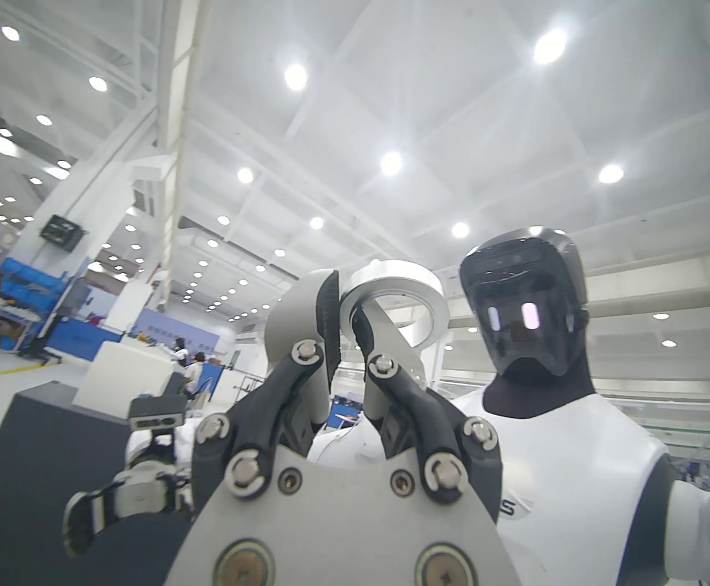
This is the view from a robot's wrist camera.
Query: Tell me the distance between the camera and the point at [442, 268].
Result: around 22.3 ft
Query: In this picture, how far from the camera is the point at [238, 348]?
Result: around 24.5 ft
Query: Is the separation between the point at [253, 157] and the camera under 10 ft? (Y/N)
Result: N
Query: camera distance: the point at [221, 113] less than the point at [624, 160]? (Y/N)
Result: N
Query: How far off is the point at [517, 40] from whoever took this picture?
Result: around 10.3 ft
